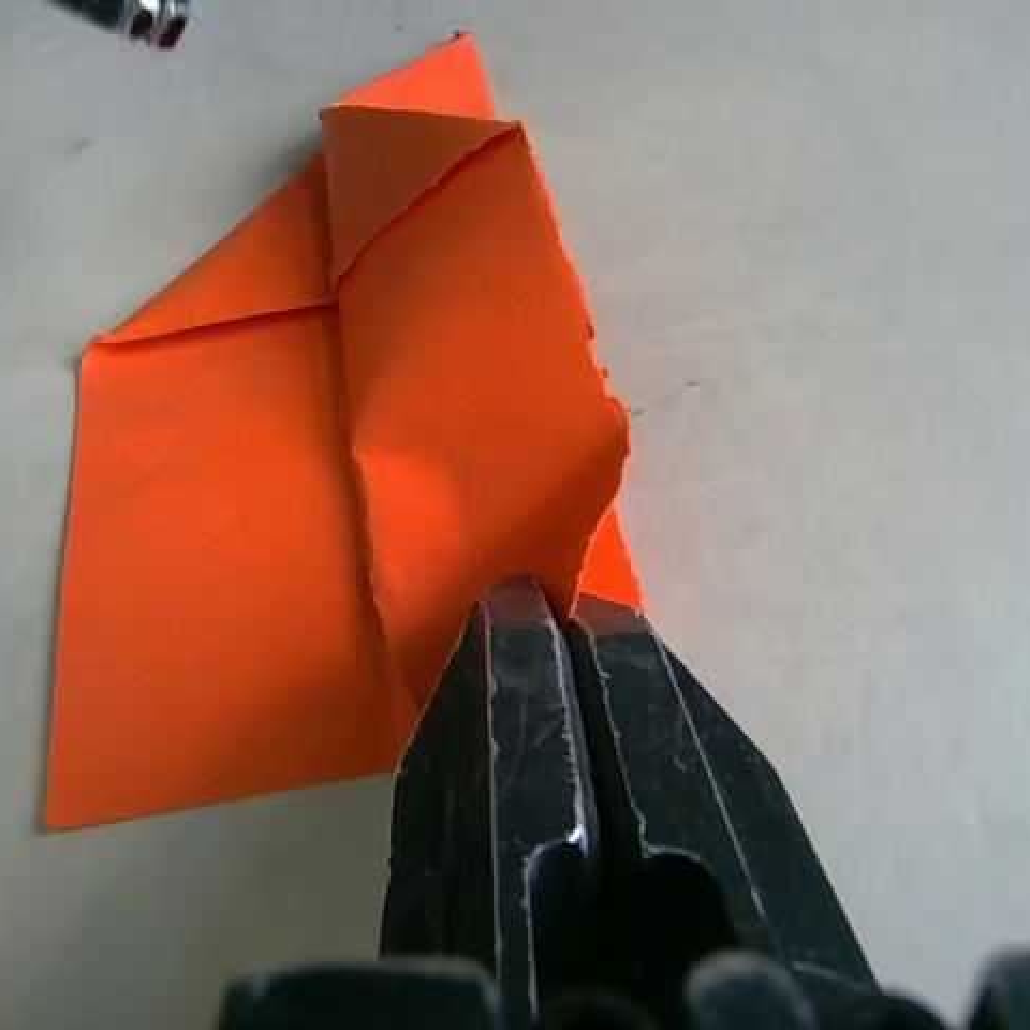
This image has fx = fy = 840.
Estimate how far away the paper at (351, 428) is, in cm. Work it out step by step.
Actual size ≈ 7.6 cm
Edge pixels: (68, 530), (589, 344)
Apparent size = √((589 - 68)² + (530 - 344)²) = 553 px
Distance = focal length × actual size / apparent size = 840 × 7.6 / 553 = 11.5 cm
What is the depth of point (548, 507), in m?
0.10
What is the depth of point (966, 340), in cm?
12.2
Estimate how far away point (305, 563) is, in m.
0.11
